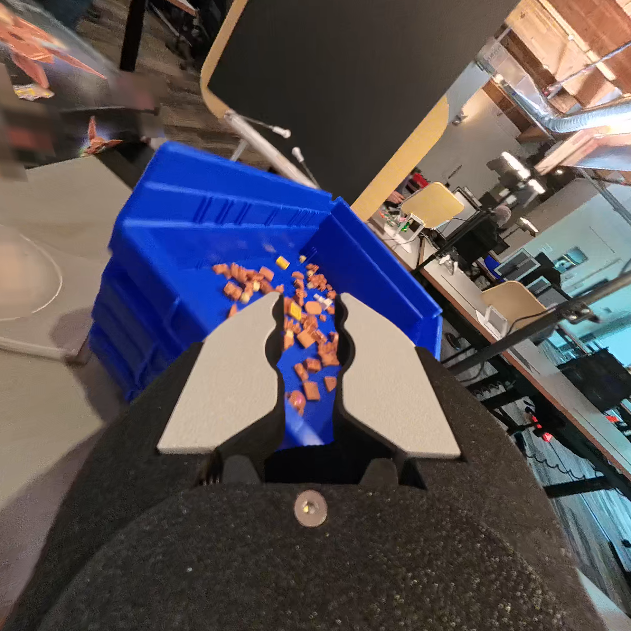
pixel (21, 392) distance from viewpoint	22.5 centimetres
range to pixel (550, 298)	209.9 centimetres
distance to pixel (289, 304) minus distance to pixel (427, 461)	25.0 centimetres
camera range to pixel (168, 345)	19.0 centimetres
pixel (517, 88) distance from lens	481.9 centimetres
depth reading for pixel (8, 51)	33.4 centimetres
